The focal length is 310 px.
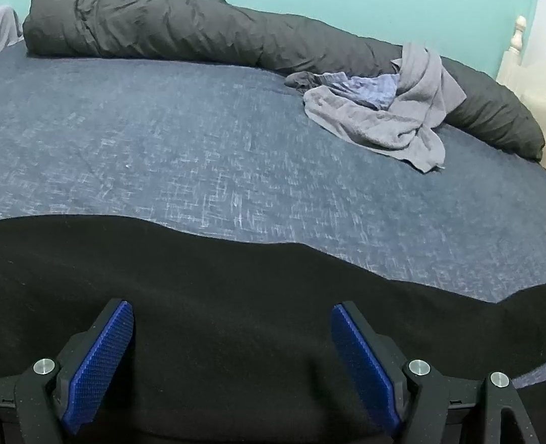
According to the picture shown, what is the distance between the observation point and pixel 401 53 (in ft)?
2.464

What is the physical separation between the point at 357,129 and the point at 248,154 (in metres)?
0.247

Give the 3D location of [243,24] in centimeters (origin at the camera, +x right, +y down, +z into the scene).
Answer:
(-5.6, -46.5, 61.7)

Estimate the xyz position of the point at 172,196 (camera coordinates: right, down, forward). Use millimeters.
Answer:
(-99, -26, 292)

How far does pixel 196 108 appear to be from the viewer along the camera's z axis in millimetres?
456

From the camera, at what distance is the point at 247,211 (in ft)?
0.999

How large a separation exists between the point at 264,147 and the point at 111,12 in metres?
0.542

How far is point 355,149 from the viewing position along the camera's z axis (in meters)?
0.503

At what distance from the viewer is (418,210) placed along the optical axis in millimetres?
408

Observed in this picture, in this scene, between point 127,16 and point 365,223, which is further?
point 127,16

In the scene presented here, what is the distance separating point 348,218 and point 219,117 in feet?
0.825

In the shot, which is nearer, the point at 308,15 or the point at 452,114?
the point at 452,114

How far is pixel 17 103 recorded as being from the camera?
1.182ft

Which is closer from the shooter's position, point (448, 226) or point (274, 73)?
point (448, 226)

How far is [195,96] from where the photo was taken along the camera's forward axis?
0.495m

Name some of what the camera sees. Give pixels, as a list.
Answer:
- black garment [180,292]

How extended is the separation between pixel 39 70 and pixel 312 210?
667 mm

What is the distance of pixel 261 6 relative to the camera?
86.7 centimetres
